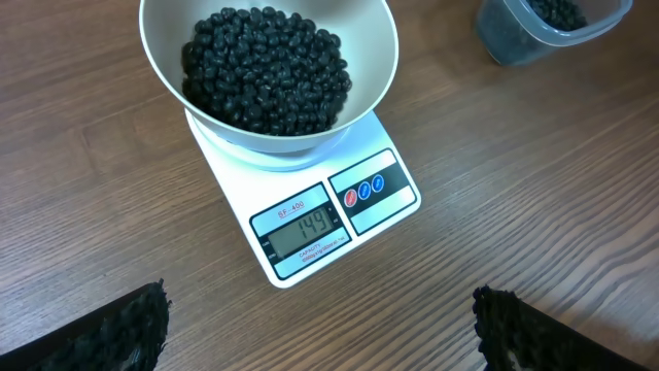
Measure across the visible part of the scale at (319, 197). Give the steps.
True size ≈ 14.9 cm
Opposite edges: (230, 203), (380, 123)
Size in the image = √((380 - 230)² + (203 - 123)²) = 170 px
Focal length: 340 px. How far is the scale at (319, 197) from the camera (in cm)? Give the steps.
Depth = focal length × true size / size in the image = 340 × 14.9 / 170 = 29.8 cm
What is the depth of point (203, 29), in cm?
25.4
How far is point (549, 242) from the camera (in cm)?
34.0
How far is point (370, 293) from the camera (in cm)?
28.5
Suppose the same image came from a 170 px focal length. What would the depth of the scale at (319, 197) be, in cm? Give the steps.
Depth = focal length × true size / size in the image = 170 × 14.9 / 170 = 14.9 cm
